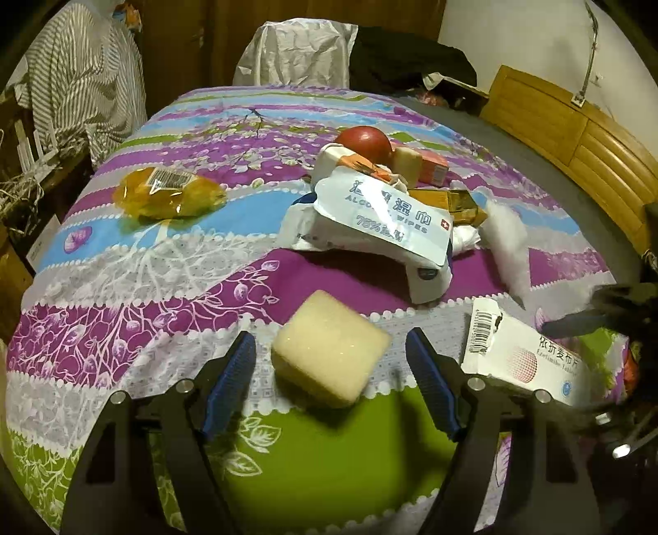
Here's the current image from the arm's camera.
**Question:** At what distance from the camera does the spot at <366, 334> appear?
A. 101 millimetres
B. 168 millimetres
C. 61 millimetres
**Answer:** A

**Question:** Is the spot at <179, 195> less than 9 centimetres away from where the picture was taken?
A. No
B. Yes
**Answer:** A

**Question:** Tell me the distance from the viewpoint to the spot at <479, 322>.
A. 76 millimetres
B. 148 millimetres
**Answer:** B

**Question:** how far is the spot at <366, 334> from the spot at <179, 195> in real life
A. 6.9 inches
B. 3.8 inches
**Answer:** A

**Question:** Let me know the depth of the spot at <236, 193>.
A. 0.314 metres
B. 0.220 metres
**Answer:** B

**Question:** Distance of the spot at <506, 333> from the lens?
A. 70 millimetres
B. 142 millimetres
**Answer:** B

